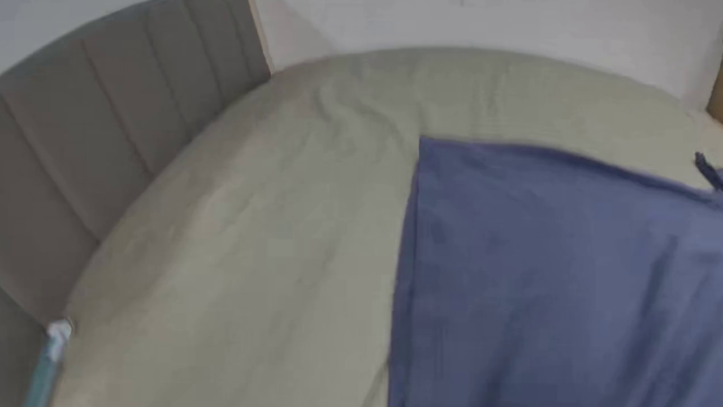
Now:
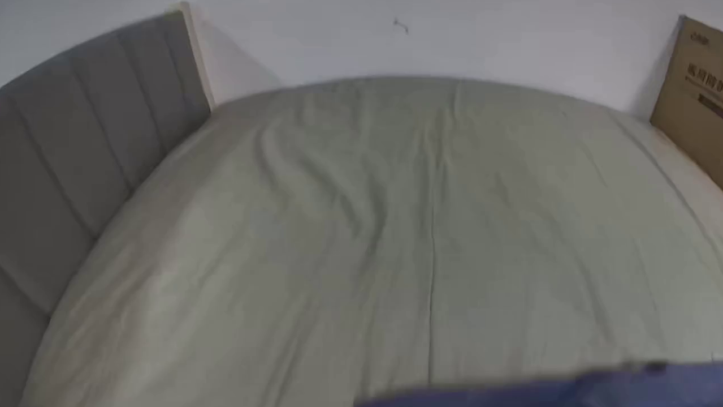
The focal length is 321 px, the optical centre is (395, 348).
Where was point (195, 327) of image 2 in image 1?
[239, 231]
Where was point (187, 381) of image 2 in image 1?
[223, 275]
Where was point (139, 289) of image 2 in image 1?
[189, 206]
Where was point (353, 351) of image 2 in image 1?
[394, 249]
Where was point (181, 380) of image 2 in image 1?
[218, 275]
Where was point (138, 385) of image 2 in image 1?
[174, 282]
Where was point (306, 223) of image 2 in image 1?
[357, 150]
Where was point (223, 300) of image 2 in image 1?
[270, 209]
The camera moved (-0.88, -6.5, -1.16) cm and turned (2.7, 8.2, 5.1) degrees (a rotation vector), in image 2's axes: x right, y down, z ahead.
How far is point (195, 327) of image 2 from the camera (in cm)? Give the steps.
Match in image 1: (239, 231)
Lens distortion: too large to triangulate
Estimated depth ≈ 26.7 cm
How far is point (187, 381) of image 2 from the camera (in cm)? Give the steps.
Match in image 1: (223, 275)
Lens distortion: too large to triangulate
Estimated depth ≈ 23.8 cm
